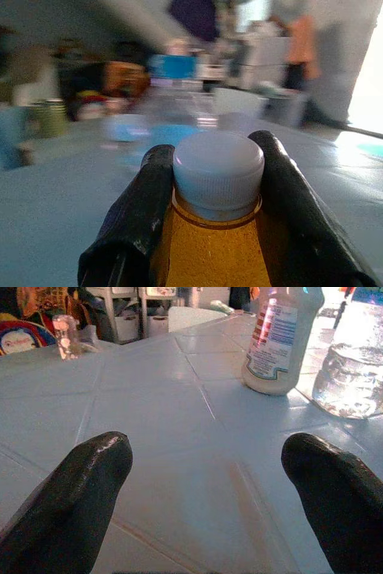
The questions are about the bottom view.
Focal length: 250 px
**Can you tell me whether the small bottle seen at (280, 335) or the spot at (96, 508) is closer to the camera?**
the spot at (96, 508)

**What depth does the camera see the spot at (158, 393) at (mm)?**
~251 millimetres

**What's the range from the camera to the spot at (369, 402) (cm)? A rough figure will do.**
~22 centimetres

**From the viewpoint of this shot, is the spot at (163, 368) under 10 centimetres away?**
no

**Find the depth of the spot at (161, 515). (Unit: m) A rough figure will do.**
~0.13 metres

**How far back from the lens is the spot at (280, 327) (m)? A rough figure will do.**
~0.23 metres

